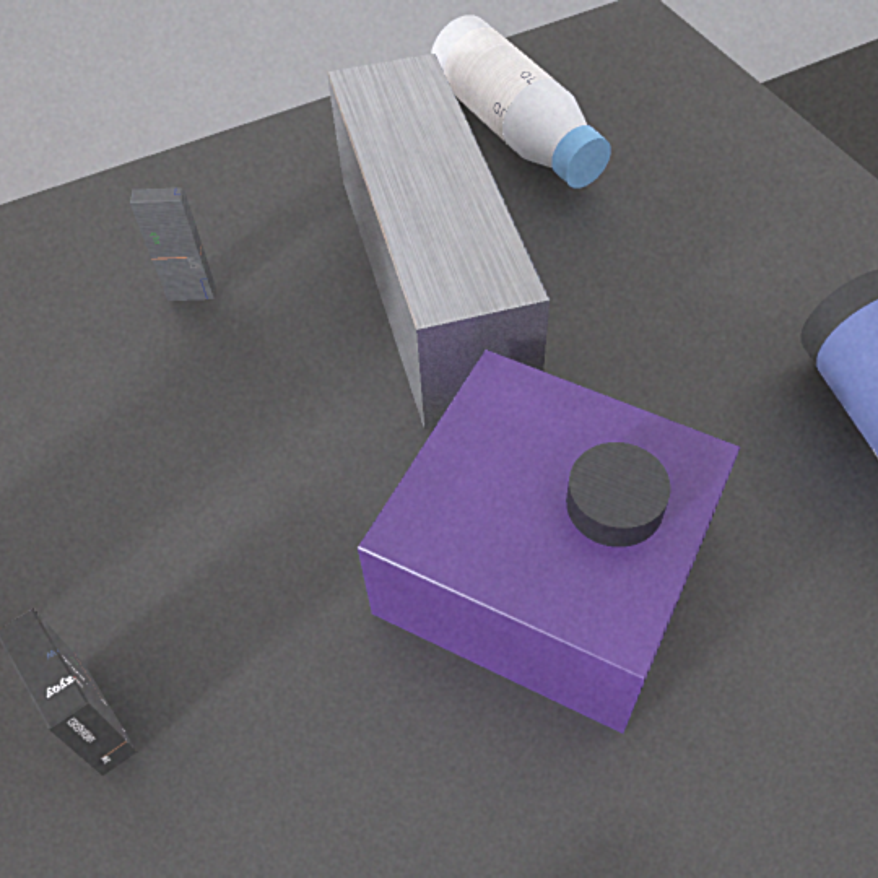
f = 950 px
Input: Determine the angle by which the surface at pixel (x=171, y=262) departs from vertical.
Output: Approx. 0 degrees
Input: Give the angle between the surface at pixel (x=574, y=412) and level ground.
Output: Approx. 0 degrees
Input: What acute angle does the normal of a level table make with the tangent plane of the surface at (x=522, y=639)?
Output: Approx. 0 degrees
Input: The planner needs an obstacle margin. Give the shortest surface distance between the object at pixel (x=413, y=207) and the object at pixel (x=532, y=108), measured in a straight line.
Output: Approx. 31 mm
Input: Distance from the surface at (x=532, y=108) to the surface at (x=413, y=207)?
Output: Approx. 131 mm
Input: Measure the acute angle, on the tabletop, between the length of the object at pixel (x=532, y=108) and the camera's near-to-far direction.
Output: Approx. 30 degrees
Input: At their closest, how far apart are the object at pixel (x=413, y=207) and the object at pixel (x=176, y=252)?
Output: Approx. 79 mm
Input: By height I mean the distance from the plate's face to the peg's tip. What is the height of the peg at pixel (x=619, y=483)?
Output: Approx. 14 mm
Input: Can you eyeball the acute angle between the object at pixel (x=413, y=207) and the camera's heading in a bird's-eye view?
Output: Approx. 12 degrees
